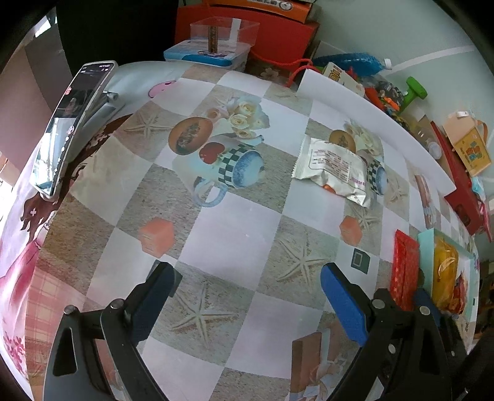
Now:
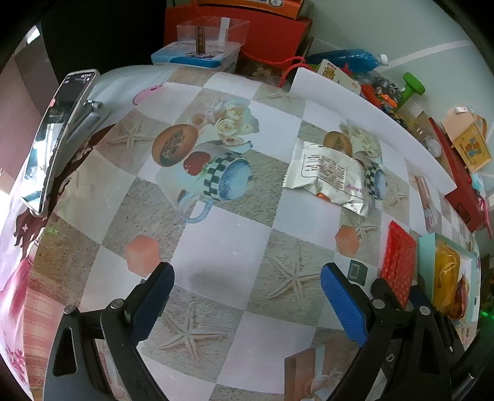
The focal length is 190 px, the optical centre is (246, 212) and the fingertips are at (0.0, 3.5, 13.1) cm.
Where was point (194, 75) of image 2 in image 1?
[206, 72]
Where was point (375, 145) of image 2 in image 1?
[377, 144]
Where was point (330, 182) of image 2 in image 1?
[336, 174]
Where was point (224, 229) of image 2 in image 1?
[237, 213]
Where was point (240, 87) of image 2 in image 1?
[251, 86]
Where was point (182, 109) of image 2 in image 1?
[197, 103]
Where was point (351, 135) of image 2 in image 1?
[354, 134]
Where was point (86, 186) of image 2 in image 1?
[103, 170]
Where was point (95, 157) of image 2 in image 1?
[112, 143]
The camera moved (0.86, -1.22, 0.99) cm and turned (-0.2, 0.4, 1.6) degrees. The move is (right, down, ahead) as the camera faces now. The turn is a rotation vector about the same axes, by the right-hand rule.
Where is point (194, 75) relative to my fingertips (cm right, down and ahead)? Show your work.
In image 1: (206, 72)
Lens distortion: too large to triangulate
Depth by eye ≈ 19.5 cm
Right of the camera ≈ -6.7 cm
Down from the camera ≈ -18.0 cm
From the fingertips = (right, down, depth) - fingertips = (-6.7, -18.0, 19.5) - (0.0, 3.5, 13.1) = (-6.7, -21.5, 6.4) cm
Between the fingers? no
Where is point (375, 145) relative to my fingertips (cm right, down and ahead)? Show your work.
In image 1: (377, 144)
Lens distortion: too large to triangulate
Depth by eye ≈ 20.6 cm
Right of the camera ≈ 17.9 cm
Down from the camera ≈ -9.2 cm
From the fingertips = (right, down, depth) - fingertips = (17.9, -9.2, 20.6) - (0.0, 3.5, 13.1) = (17.9, -12.7, 7.5) cm
Between the fingers? no
